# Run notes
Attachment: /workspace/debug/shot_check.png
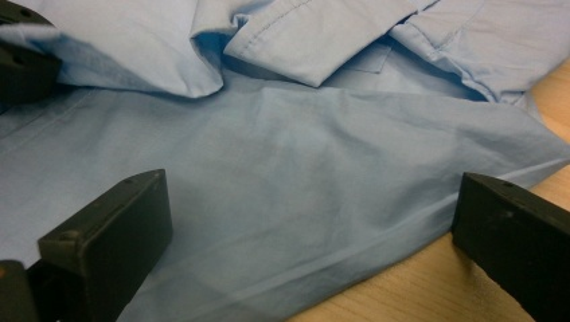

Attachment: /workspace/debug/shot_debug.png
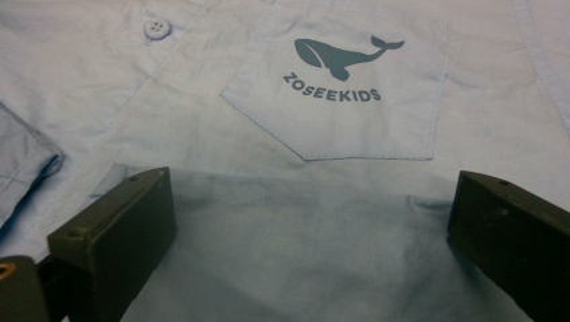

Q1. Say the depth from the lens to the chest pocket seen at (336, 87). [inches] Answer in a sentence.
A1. The camera is 4.8 inches from the chest pocket seen at (336, 87).

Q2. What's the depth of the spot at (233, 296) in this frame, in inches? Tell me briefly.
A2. Looks like 3.4 inches.

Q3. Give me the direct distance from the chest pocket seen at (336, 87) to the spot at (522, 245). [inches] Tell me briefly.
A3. About 3.3 inches, straight-line.

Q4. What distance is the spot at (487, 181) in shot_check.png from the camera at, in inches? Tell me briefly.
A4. Maybe 2.9 inches.

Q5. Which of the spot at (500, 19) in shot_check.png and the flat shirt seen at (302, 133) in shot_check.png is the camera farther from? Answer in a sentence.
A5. I'd go with the spot at (500, 19) in shot_check.png.

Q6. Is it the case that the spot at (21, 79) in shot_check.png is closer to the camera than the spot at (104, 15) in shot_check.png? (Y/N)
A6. Y

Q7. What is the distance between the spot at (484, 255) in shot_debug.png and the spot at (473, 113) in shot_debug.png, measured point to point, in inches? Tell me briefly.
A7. 2.7 inches

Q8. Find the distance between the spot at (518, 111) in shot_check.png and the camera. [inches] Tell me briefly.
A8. Roughly 3.8 inches from the viewpoint.

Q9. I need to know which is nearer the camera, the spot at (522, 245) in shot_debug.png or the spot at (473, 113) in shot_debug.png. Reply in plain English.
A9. The spot at (522, 245) in shot_debug.png, by the look of it.

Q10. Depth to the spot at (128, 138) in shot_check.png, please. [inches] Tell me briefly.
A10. Around 4.1 inches.

